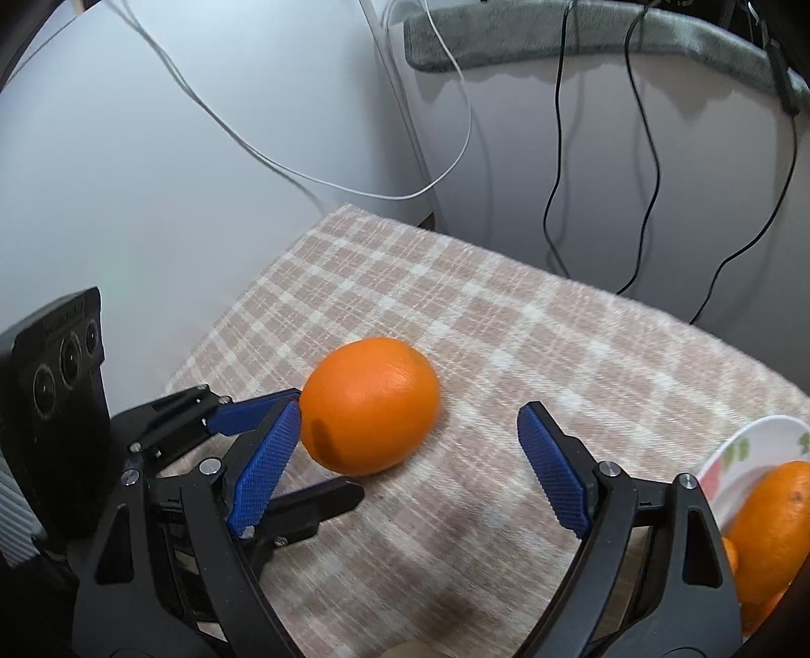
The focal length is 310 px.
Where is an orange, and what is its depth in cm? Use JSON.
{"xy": [369, 401], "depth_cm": 13.2}
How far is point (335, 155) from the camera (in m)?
0.34
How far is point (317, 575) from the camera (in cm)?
12.7
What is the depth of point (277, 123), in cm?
26.4
